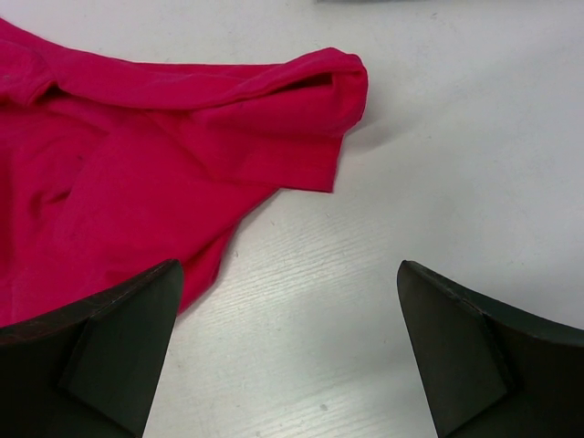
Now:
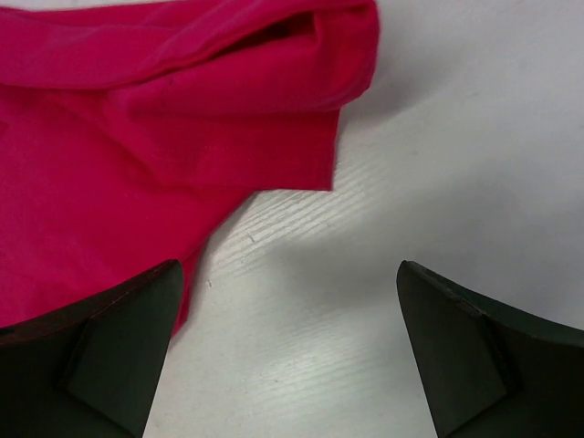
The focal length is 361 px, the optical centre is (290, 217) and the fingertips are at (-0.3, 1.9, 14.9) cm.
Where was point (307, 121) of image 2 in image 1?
[319, 144]
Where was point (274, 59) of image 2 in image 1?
[307, 97]
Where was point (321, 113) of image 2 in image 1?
[329, 138]
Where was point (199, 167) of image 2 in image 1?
[244, 167]
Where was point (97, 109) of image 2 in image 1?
[176, 126]
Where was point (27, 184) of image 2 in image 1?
[116, 172]
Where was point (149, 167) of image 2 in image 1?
[207, 166]
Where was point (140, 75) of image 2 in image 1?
[221, 101]
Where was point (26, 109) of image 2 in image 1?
[123, 123]
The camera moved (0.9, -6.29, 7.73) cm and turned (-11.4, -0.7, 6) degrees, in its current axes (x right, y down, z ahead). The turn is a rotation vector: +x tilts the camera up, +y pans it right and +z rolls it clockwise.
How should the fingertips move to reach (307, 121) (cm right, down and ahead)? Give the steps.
Match in image 1: (319, 144)
Lens distortion: small
Without the rotation = (319, 144) rotated by (11.4, 0.7, -6) degrees = (313, 62)
Shift in y = 62 - 121 = -59 px
Pixels from centre = 62 - 217 = -155 px
Depth = (focal length * move down - pixels from centre * move ahead) / shift = (361 * (-6.29) - (-155) * 7.73) / (-59) = (-2270.69 - (-1198.15)) / (-59) = -1072.54 / (-59) = 18.2 cm
Right of the camera = (x - centre x) * depth / focal length = (307 - 290) * 18.2 / 361 = 0.9 cm
Down from the camera = (y - centre y) * depth / focal length = (121 - 217) * 18.2 / 361 = -4.8 cm
From the fingertips = (right, down, depth) - fingertips = (0.9, -4.8, 18.2) - (-0.3, 1.9, 14.9) = (1.2, -6.7, 3.3) cm
Would closing now pinch that exact spot? no
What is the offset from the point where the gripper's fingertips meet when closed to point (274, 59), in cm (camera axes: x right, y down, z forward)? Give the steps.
Match in image 1: (307, 97)
Lens distortion: small
Without the rotation = (307, 97) rotated by (11.4, 0.7, -6) degrees = (295, 9)
Shift in y = 9 - 59 = -50 px
Pixels from centre = 9 - 217 = -208 px
Depth = (focal length * move down - pixels from centre * move ahead) / shift = (361 * (-6.29) - (-208) * 7.73) / (-50) = (-2270.69 - (-1607.84)) / (-50) = -662.85 / (-50) = 13.3 cm
Right of the camera = (x - centre x) * depth / focal length = (274 - 290) * 13.3 / 361 = -0.6 cm
Down from the camera = (y - centre y) * depth / focal length = (59 - 217) * 13.3 / 361 = -5.8 cm
From the fingertips = (right, down, depth) - fingertips = (-0.6, -5.8, 13.3) - (-0.3, 1.9, 14.9) = (-0.3, -7.7, -1.6) cm
Would closing now pinch that exact spot? no
